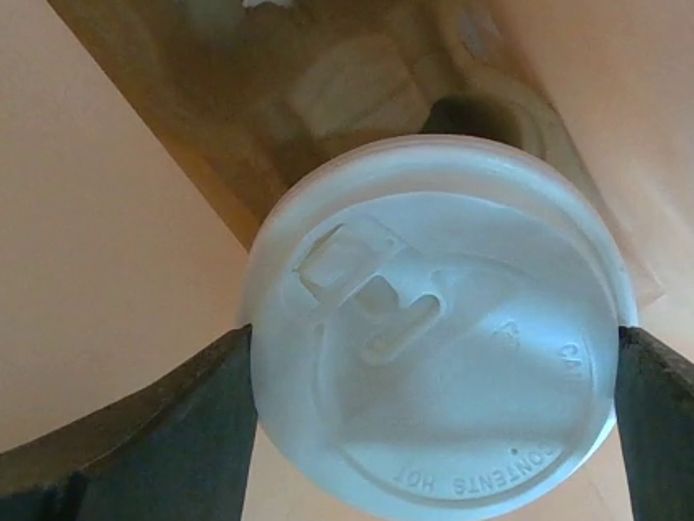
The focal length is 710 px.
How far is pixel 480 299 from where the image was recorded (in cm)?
12.9

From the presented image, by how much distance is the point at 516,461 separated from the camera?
5.40 inches

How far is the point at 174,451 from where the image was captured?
10.0cm

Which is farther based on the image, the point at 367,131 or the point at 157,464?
the point at 367,131

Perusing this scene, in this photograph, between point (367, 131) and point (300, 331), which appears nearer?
point (300, 331)

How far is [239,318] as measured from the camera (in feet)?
0.463

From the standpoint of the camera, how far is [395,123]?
9.09 inches

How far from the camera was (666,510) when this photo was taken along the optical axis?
10.5cm

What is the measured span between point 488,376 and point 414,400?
0.049 ft

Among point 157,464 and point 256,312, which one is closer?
point 157,464

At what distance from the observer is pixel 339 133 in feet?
0.747

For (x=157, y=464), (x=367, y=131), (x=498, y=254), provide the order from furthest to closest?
(x=367, y=131) > (x=498, y=254) > (x=157, y=464)

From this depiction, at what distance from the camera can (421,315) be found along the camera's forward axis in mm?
131

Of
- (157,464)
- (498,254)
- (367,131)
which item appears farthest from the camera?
(367,131)

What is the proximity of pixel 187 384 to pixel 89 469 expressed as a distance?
0.032m

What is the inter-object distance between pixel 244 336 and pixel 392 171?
42 mm

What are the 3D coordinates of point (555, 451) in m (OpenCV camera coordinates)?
(0.042, 0.038, 0.136)

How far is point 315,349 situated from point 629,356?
0.193 ft

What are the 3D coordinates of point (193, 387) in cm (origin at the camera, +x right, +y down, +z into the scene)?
(-2.3, 1.9, 11.1)

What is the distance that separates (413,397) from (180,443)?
0.048 metres

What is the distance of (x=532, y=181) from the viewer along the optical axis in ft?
0.404

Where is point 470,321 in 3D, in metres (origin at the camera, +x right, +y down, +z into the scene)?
(0.023, 0.011, 0.130)

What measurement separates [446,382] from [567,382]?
0.023 m
